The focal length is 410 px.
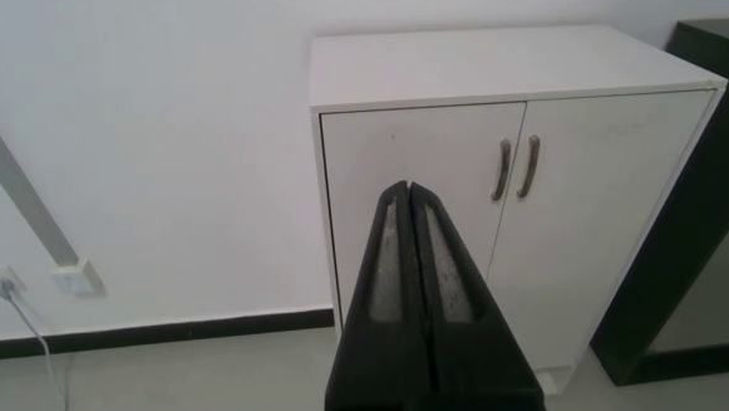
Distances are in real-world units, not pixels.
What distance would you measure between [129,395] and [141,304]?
201mm

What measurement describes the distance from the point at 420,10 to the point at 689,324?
2.434 feet

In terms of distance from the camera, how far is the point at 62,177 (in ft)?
2.351

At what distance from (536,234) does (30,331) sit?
1.094 m

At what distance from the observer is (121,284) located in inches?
34.62

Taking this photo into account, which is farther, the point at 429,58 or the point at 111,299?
the point at 111,299

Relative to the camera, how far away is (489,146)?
0.461m

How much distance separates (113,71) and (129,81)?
0.024 meters

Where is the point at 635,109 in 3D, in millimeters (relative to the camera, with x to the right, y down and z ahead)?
(305, -107, 456)

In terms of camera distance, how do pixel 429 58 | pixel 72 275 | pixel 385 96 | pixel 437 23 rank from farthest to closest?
pixel 72 275 > pixel 437 23 > pixel 429 58 > pixel 385 96

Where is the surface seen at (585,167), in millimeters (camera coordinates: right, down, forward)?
(271, -46, 498)

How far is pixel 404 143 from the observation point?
1.449 ft

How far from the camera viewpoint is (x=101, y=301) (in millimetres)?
903

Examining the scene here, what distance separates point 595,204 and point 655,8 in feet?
1.197

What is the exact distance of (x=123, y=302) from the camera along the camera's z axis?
91.2 cm

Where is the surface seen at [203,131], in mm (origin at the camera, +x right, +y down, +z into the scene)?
(-266, -122, 691)

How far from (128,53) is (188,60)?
8.3 centimetres

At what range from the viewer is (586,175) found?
0.505 m

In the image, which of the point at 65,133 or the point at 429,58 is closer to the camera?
the point at 429,58

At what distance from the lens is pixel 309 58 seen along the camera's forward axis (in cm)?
63.6

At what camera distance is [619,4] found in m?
0.636

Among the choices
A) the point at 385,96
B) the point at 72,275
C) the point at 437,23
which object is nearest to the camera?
the point at 385,96

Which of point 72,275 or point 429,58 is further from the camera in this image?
point 72,275
